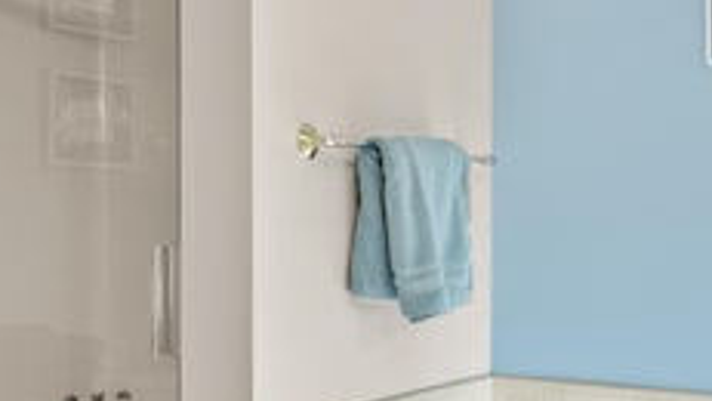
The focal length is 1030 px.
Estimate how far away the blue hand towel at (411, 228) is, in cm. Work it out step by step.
Edges: (412, 136), (412, 322)
Physical size ≈ 36.4 cm
Size in the image = 322 - 136 = 186 px
Distance = focal length · physical size / size in the image = 1030 · 36.4 / 186 = 201.6 cm
